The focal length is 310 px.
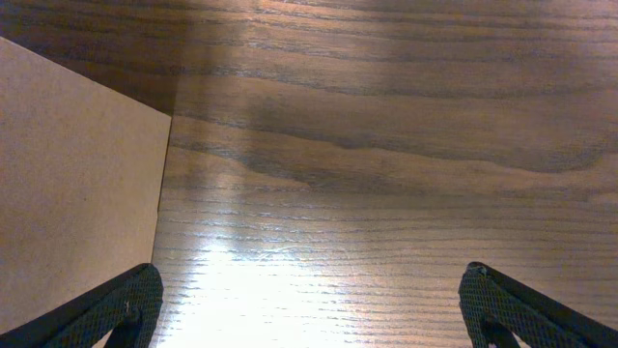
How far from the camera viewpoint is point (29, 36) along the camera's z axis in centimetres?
15.1

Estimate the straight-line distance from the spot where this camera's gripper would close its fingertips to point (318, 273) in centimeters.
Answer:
5.6

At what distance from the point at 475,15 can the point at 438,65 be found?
31 mm

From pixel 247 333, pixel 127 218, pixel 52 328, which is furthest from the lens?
pixel 247 333

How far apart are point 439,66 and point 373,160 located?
0.06 metres

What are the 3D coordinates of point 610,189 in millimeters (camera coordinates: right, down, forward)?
(148, 8, 151)

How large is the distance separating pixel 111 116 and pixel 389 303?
13.9cm

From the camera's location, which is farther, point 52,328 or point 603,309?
point 603,309

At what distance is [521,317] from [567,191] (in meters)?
0.12

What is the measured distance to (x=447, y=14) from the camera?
152 mm

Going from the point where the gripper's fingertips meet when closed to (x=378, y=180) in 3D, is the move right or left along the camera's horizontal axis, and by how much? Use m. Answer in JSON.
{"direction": "right", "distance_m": 0.035}

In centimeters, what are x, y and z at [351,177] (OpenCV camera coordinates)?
(2.1, 0.2, 15.0)

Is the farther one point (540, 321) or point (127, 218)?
point (127, 218)

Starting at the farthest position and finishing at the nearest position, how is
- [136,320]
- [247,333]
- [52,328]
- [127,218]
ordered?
[247,333] > [127,218] > [136,320] > [52,328]

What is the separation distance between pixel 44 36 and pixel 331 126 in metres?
0.15

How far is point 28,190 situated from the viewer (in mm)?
71

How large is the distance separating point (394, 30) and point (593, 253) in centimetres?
14.5

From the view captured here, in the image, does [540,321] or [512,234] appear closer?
[540,321]

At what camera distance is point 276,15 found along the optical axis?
151mm

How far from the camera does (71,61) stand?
0.494 feet

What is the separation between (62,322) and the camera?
6.3 cm

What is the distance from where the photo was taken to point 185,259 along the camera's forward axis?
0.489 feet

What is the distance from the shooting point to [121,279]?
8.1 centimetres

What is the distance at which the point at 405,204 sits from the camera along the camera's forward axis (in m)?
0.15

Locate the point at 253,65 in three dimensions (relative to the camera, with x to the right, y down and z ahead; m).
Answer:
(-0.025, -0.052, 0.151)

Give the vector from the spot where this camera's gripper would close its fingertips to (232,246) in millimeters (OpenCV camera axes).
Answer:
(-35, 1, 55)

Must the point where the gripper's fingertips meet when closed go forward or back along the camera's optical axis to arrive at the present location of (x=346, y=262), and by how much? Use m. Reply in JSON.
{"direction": "forward", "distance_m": 0.055}
